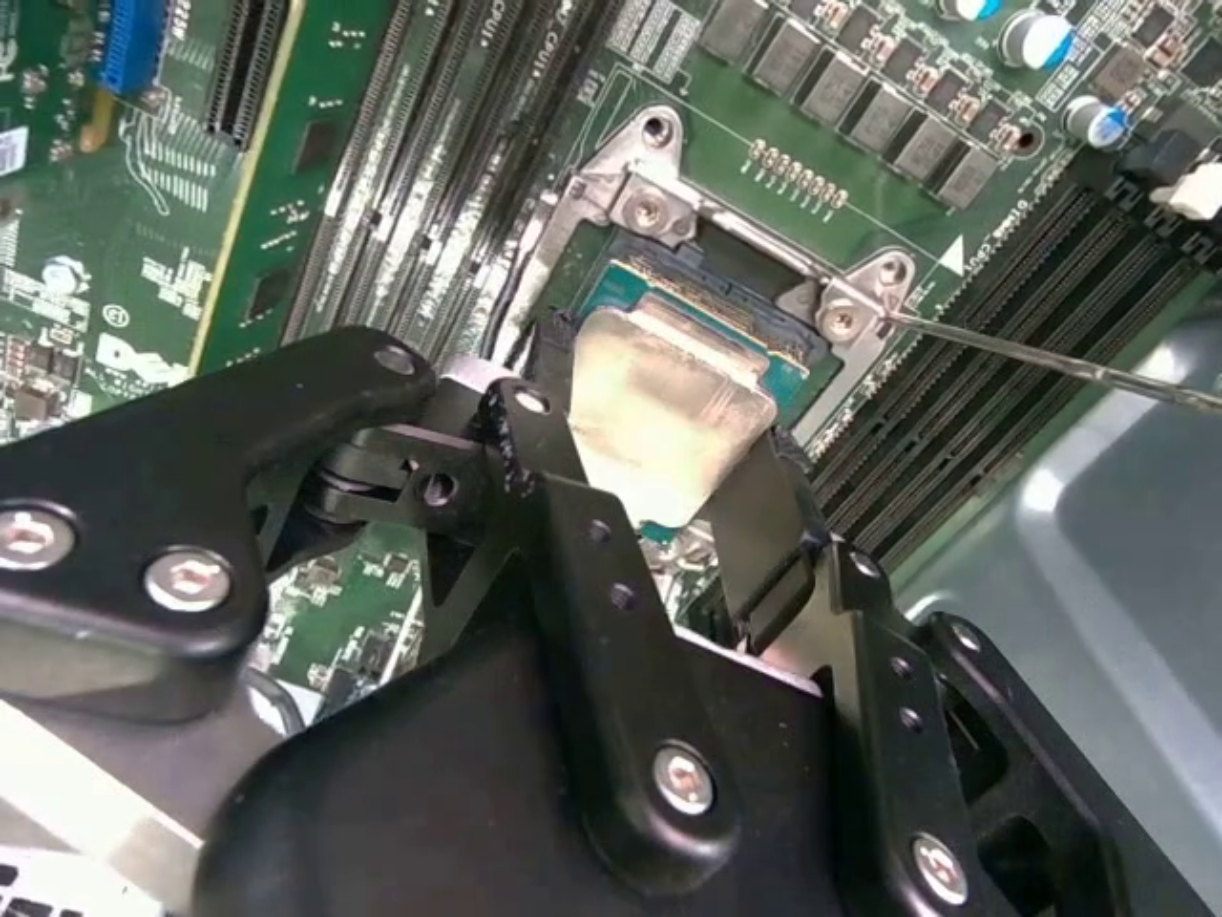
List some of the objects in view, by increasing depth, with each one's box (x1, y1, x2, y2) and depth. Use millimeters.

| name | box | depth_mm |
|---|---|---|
| blue connector | [99, 0, 168, 94] | 125 |
| white connector | [1149, 162, 1222, 222] | 128 |
| green motherboard | [0, 0, 1222, 709] | 145 |

